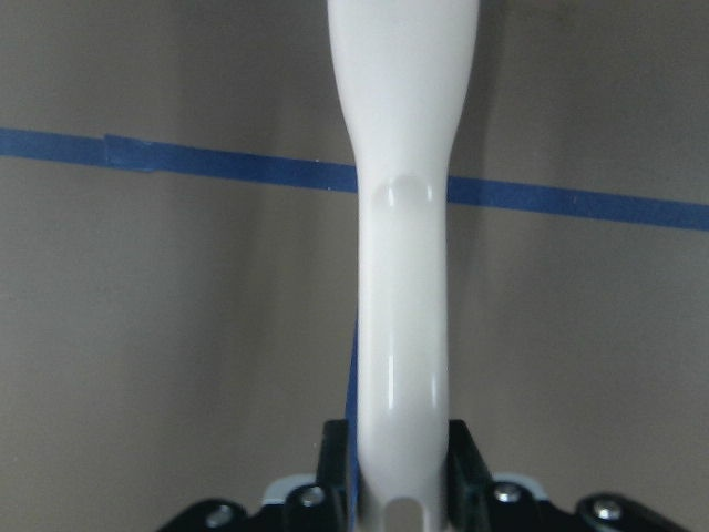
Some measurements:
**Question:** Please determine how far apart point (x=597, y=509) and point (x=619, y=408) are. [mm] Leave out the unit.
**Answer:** 124

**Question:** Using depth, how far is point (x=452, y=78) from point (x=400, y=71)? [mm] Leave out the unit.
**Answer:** 14

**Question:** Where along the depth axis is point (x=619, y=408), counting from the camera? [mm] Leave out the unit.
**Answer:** 213

